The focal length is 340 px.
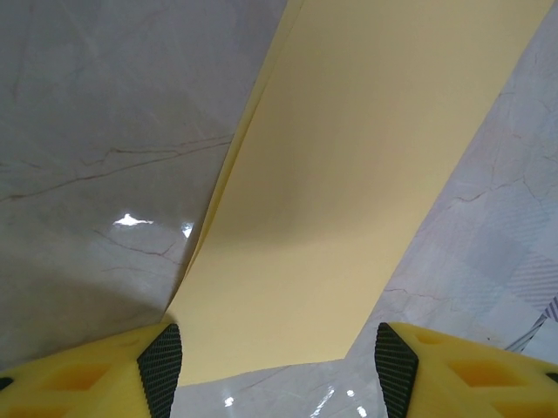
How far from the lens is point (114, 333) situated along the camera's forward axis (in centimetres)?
8.2

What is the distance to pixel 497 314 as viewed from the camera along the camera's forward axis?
0.329 meters

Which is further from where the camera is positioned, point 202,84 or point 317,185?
point 317,185

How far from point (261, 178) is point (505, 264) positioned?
25.0cm

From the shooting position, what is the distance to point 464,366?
0.070 meters

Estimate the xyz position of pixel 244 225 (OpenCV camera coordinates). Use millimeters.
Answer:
(-8, 4, 88)

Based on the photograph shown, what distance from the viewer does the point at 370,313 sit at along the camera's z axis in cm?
15.8

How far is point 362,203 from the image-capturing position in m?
0.113

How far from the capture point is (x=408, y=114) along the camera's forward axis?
103mm

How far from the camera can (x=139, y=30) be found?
0.180 feet

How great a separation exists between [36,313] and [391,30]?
10.2 cm

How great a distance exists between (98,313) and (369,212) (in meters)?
0.086

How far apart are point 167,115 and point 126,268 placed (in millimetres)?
35

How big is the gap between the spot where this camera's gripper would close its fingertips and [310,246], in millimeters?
30

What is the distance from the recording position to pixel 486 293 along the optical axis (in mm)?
263

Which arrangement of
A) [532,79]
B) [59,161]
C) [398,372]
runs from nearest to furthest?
[59,161], [398,372], [532,79]

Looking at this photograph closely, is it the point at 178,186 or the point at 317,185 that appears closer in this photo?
the point at 178,186

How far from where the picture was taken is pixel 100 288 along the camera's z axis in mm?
74

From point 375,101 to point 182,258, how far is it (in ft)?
0.214

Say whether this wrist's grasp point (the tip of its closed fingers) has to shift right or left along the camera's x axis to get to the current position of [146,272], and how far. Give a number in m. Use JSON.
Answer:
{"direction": "left", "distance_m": 0.030}

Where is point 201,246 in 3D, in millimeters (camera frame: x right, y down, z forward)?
(-18, 9, 84)

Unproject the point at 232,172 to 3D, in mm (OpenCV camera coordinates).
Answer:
(-10, -9, 78)

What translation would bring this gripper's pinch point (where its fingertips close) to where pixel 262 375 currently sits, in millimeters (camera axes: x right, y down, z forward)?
(-5, 29, 39)

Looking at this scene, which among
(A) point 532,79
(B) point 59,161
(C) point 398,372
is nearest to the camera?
(B) point 59,161

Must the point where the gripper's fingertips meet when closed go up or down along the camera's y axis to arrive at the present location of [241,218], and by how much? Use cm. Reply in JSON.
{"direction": "up", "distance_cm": 3.3}

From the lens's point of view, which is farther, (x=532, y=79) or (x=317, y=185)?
(x=532, y=79)
